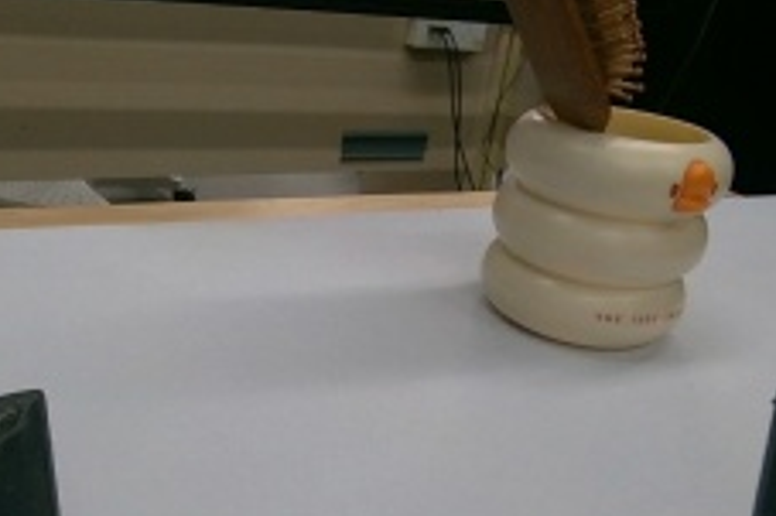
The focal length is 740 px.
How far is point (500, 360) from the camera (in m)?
0.341
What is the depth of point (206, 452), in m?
0.256
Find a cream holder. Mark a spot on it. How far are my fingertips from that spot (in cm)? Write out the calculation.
Where the fingertips would meet: at (394, 415), depth ≈ 11.2 cm
Cream holder: at (610, 193), depth ≈ 31.6 cm
Forward = object depth - fingertip depth = 31.6 - 11.2 = 20.4 cm
Right of the fingertips ≈ 11.2 cm
Down from the fingertips ≈ -8.3 cm
Distance = sqrt(forward^2 + right^2 + down^2) = sqrt(20.4^2 + 11.2^2 + (-8.3)^2) = 24.7 cm
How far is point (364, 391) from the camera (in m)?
0.304
